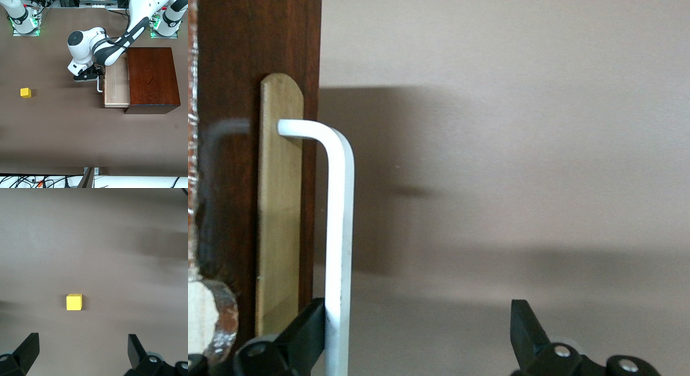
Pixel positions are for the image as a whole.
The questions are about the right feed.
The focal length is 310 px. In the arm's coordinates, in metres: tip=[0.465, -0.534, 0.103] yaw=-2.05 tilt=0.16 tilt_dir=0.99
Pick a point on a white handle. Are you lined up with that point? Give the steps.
White handle: at (337, 243)
Where the gripper would land: (449, 250)
Error right in the image ≈ -0.030 m
Error up in the image ≈ 0.043 m
Image right, in the arm's axes = (cos(yaw), sin(yaw)) = (cos(-2.05), sin(-2.05)) = (-0.461, -0.887)
Image up, in the arm's axes = (-sin(yaw), cos(yaw)) = (0.887, -0.461)
Move = error right × image right + error up × image up = -0.030 × (-0.461, -0.887) + 0.043 × (0.887, -0.461) = (0.052, 0.007) m
Goal = tip + move = (0.465, -0.534) + (0.052, 0.007) = (0.517, -0.527) m
Distance to move = √(0.052² + 0.007²) = 0.052 m
Lined up (within 0.02 m)? 0.052 ≥ 0.02, so no
